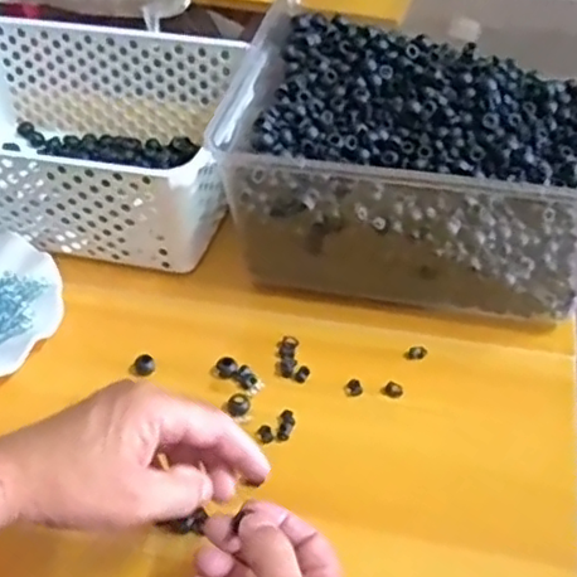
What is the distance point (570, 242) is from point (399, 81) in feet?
0.67

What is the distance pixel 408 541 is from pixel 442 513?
0.03m

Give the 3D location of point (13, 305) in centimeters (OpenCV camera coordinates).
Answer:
(-21.9, 1.4, 61.0)

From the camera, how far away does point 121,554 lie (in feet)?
1.52

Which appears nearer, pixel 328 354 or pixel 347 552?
pixel 347 552

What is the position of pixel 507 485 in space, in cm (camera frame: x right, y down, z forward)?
(14.6, 13.2, 51.0)

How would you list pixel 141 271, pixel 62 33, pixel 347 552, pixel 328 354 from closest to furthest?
pixel 347 552 < pixel 328 354 < pixel 141 271 < pixel 62 33

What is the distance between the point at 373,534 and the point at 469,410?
0.407 feet

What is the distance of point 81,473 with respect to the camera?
14.05 inches

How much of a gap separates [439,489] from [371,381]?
0.10m

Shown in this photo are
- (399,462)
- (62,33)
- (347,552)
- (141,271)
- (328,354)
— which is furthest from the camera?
(62,33)

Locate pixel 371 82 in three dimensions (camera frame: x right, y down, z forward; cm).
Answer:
(7.1, -17.7, 69.3)

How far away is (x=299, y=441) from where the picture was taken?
1.741ft

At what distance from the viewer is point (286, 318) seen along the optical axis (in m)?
0.61

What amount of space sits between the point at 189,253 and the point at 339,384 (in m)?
0.17

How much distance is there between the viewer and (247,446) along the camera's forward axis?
1.353 feet

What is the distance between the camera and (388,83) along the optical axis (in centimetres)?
69.3

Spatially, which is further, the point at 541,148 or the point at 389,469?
the point at 541,148

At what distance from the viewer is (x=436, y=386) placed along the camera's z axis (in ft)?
1.86

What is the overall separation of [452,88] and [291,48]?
0.14m

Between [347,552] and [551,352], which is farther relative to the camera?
[551,352]

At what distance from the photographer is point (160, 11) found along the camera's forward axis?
105.4cm

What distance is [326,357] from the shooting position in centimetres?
58.0
